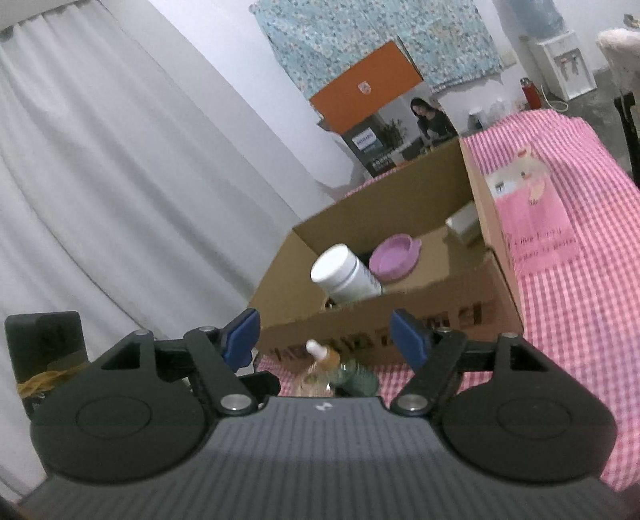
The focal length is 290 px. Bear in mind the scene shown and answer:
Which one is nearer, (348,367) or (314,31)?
(348,367)

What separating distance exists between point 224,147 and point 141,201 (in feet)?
1.98

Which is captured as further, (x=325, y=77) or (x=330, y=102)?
(x=325, y=77)

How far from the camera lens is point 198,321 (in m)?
1.19

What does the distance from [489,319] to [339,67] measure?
188.4 centimetres

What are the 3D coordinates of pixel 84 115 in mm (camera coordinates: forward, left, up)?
(951, 1123, 591)

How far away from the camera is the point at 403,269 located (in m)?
0.40

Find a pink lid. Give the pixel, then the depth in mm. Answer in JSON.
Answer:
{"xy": [395, 258], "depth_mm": 440}

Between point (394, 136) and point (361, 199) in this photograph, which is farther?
point (394, 136)

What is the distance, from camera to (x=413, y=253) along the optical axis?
1.330 feet

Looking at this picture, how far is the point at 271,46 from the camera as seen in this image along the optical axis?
1703 mm

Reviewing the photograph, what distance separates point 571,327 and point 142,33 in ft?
6.90

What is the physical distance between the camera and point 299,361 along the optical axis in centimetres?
36.7

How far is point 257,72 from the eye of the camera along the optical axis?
157.6 centimetres

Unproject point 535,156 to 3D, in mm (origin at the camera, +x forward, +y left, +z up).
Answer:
(355, -317, 129)

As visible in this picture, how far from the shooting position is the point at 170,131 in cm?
131.6

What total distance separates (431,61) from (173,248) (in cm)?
174.6

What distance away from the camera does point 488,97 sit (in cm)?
149.6
